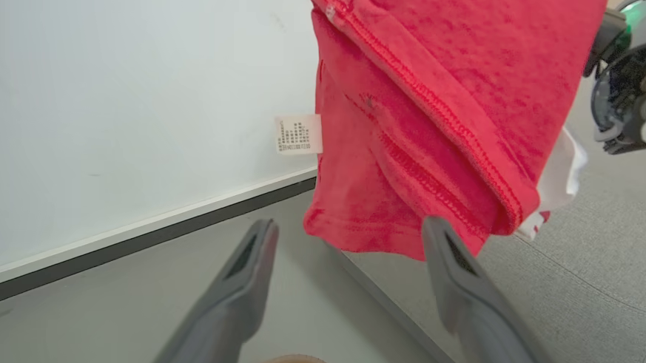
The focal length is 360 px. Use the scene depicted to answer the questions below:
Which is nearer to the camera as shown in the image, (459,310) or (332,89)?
(459,310)

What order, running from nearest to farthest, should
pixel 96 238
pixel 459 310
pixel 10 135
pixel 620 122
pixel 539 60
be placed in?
pixel 459 310 → pixel 539 60 → pixel 620 122 → pixel 10 135 → pixel 96 238

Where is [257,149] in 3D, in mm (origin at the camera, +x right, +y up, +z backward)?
(-145, 70, -819)

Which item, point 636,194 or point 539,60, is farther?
point 636,194

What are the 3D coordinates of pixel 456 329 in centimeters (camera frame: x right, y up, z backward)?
(3.0, -3.4, -7.9)

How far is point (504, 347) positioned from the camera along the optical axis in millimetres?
63

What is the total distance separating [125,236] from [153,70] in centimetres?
32.4

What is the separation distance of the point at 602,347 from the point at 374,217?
1.176ft

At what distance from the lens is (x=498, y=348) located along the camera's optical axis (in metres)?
0.063

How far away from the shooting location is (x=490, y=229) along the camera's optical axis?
0.511 ft

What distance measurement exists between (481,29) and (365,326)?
0.607 metres

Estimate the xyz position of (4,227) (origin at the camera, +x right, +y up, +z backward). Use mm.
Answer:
(-510, -73, -580)

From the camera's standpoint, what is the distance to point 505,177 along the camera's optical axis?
0.144m

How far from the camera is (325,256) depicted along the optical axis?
79.7cm

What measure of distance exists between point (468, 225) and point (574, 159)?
86 mm

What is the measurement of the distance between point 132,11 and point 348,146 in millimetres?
507

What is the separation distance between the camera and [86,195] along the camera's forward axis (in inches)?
25.18

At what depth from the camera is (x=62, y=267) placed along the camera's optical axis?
66.8 centimetres

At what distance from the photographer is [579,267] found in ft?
1.258

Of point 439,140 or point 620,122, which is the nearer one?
point 439,140

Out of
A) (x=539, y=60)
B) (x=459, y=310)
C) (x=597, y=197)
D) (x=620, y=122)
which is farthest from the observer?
(x=597, y=197)

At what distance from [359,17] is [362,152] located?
0.217 feet

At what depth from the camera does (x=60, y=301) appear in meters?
0.641
